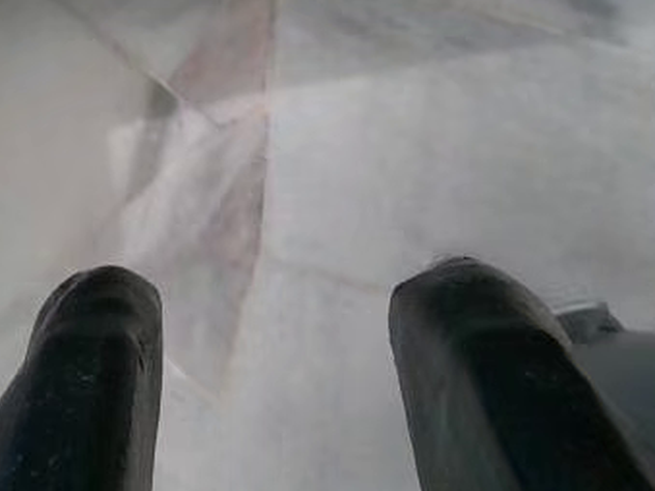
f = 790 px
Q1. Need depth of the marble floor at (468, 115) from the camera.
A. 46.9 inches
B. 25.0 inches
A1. B.

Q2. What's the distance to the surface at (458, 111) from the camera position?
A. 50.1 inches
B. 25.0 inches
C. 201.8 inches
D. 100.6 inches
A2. B.

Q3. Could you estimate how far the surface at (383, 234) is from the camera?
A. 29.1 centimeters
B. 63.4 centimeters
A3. B.

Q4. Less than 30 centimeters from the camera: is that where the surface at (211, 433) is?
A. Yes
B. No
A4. B.

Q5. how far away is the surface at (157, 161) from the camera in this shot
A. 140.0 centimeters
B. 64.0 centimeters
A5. B.

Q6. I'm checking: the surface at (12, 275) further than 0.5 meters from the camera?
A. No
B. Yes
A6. B.

